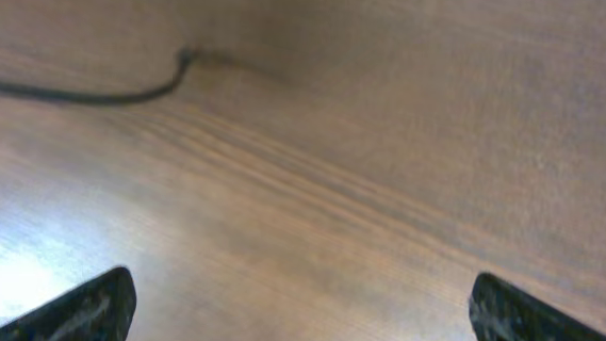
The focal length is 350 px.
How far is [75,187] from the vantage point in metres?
0.308

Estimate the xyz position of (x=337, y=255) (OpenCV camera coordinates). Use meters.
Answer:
(0.026, 0.065, 0.265)

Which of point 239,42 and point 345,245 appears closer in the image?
point 345,245

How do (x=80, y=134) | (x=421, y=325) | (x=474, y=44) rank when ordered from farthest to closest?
1. (x=80, y=134)
2. (x=474, y=44)
3. (x=421, y=325)

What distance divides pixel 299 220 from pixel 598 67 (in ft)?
0.827

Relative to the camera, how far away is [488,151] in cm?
25.8

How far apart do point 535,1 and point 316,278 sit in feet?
0.907

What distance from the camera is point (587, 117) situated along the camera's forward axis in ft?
0.820

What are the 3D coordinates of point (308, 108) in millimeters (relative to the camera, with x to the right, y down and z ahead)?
(4, -51, 284)

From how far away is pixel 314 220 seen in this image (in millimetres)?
271

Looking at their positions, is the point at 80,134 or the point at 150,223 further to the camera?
the point at 80,134

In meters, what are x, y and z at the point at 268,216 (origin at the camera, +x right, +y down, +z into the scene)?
(-0.027, 0.037, 0.277)

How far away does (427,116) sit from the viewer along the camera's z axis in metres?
0.268

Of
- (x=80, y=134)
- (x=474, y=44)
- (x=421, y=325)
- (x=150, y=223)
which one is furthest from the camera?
(x=80, y=134)

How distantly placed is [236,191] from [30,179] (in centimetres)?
19.9

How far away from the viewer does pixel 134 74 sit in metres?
0.315

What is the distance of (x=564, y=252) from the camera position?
0.240 meters

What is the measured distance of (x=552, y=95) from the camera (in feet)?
0.839

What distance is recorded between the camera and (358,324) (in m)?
0.256

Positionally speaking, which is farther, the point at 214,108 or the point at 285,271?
the point at 214,108

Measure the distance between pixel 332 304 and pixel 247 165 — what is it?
12.7cm

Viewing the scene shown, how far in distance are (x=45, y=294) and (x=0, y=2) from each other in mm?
296

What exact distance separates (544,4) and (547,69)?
0.177 feet
